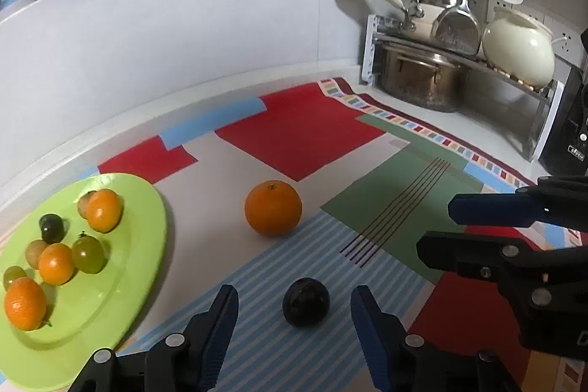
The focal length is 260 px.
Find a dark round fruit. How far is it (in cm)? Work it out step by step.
Location: (307, 299)
Opposite edges: (306, 277), (306, 326)
Apparent span = 326 - 277 = 49 px
Physical span ≈ 2.7 cm
Depth = focal length × physical span / apparent span = 260 × 2.7 / 49 = 14.3 cm
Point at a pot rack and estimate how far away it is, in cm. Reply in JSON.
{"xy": [383, 29], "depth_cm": 40.8}
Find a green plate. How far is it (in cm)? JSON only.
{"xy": [96, 308], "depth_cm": 13.3}
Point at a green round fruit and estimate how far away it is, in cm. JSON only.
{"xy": [86, 251], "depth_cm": 14.0}
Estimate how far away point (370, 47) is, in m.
0.427
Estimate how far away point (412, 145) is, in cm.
30.3
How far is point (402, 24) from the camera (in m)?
0.382
